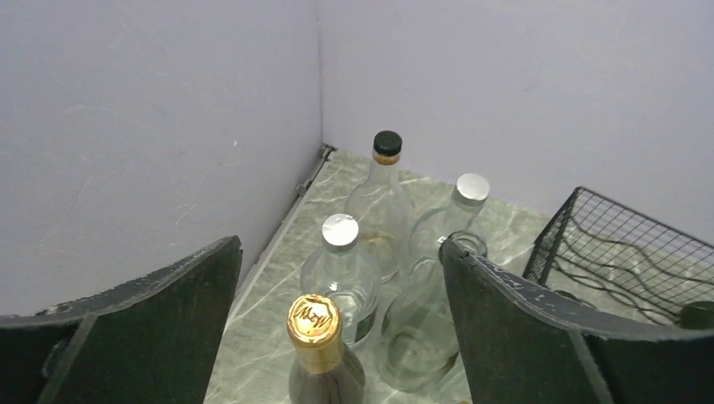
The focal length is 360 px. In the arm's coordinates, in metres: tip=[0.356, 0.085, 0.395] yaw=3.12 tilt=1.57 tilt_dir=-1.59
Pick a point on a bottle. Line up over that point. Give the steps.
Bottle: at (328, 380)
Where the gripper would land: (339, 305)
Offset right in the image ~ -0.006 m
Offset up in the image ~ -0.020 m
Image right, in the arm's axes = (cos(yaw), sin(yaw)) = (cos(3.12), sin(3.12)) = (-1.000, 0.022)
Image up, in the arm's axes = (-sin(yaw), cos(yaw)) = (-0.022, -1.000)
Move = offset right * image right + offset up * image up = -0.006 * (-1.000, 0.022) + (-0.020) * (-0.022, -1.000) = (0.006, 0.020) m
Goal = tip + move = (0.356, 0.085) + (0.006, 0.020) = (0.362, 0.105) m
Length of the move = sqrt(0.006**2 + 0.020**2) = 0.021 m
Lined up before the move (within 0.02 m)? 0.021 >= 0.02, so no
